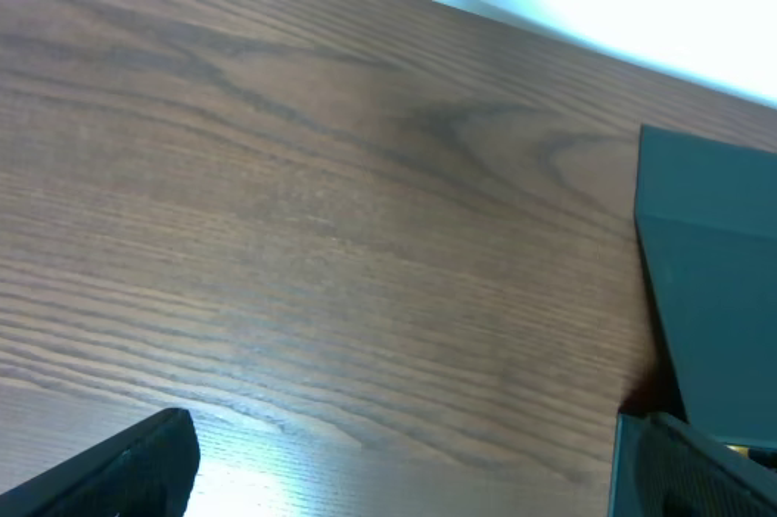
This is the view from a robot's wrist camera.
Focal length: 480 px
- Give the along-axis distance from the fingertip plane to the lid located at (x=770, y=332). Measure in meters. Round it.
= 0.23
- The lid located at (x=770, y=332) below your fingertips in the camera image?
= no
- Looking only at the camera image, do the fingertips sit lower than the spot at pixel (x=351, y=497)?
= no
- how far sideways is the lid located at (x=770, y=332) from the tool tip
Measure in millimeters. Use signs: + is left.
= -268
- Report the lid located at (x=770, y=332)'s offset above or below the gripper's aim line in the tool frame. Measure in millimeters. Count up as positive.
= -128
